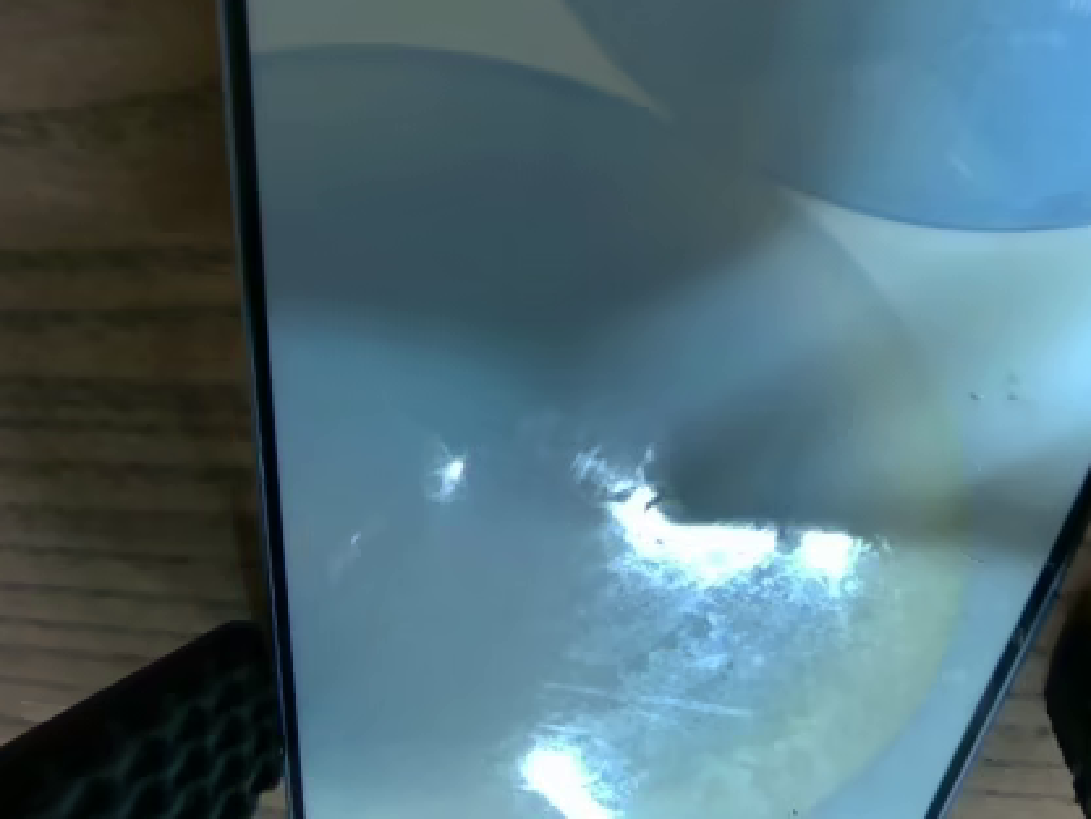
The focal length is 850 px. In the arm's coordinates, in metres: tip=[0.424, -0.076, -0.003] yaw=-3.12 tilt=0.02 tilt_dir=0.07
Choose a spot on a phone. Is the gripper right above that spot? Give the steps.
Phone: at (744, 184)
Spot straight below the gripper: (644, 671)
Error right in the picture ≈ 0.007 m
Error up in the picture ≈ 0.056 m
Picture right, in the arm's axes = (cos(yaw), sin(yaw)) = (cos(-3.12), sin(-3.12)) = (-1.000, -0.022)
Picture up, in the arm's axes = (-sin(yaw), cos(yaw)) = (0.022, -1.000)
Move = error right * picture right + error up * picture up = 0.007 * (-1.000, -0.022) + 0.056 * (0.022, -1.000) = (-0.006, -0.056) m
Goal = tip + move = (0.424, -0.076) + (-0.006, -0.056) = (0.418, -0.132) m
Distance to move = sqrt((-0.006)^2 + (-0.056)^2) = 0.056 m
Lined up (within 0.02 m)? 0.056 >= 0.02, so no
